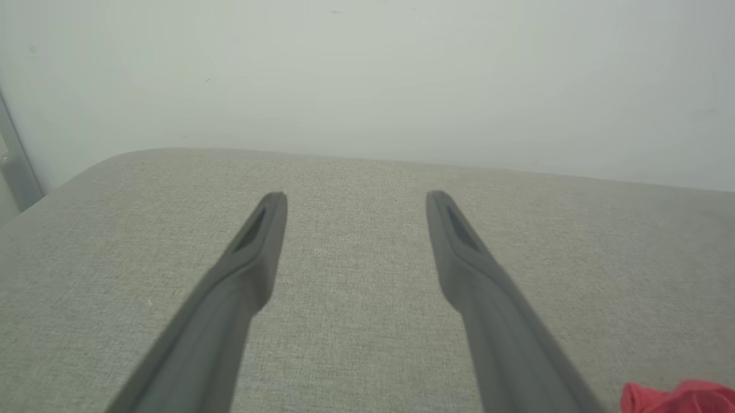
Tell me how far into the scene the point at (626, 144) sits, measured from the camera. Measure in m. About 0.61m
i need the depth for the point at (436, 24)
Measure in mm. About 521mm
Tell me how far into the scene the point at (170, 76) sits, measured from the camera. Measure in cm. About 59cm
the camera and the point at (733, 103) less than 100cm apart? Yes
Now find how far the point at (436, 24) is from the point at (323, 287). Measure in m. About 0.44m
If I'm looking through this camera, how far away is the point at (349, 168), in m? About 0.44m
